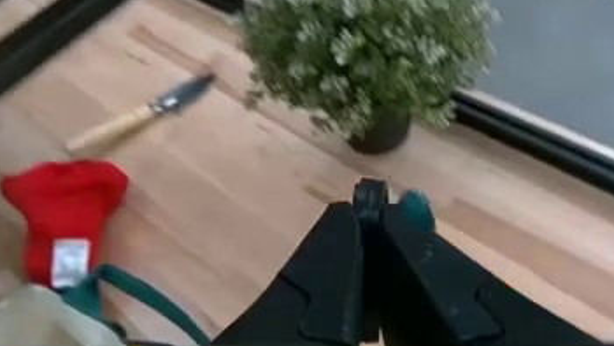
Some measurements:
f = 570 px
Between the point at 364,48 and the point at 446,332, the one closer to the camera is the point at 446,332.
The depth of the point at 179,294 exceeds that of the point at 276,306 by 17 inches.
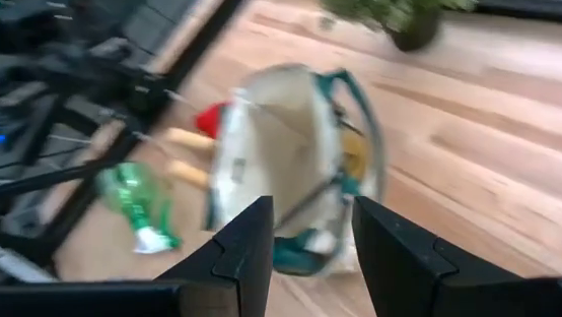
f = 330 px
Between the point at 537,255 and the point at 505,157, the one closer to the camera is the point at 537,255.
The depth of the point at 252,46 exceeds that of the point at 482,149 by 12 inches.
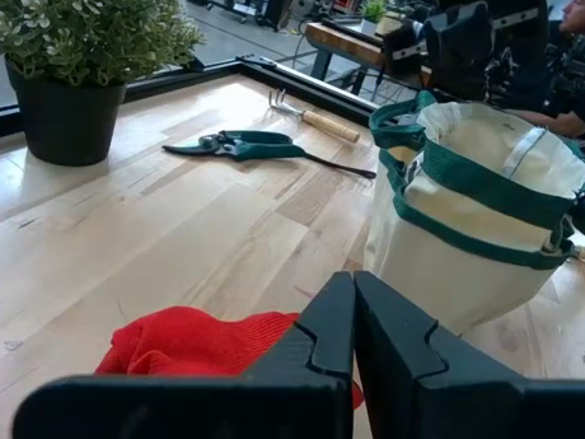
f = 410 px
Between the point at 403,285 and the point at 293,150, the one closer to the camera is the point at 403,285.
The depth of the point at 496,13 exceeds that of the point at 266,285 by 6 inches.
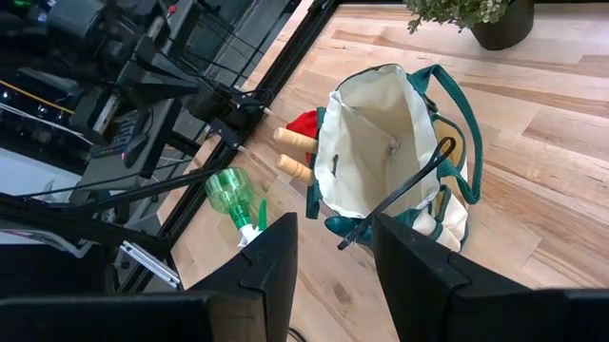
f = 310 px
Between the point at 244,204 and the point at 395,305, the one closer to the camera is the point at 395,305.
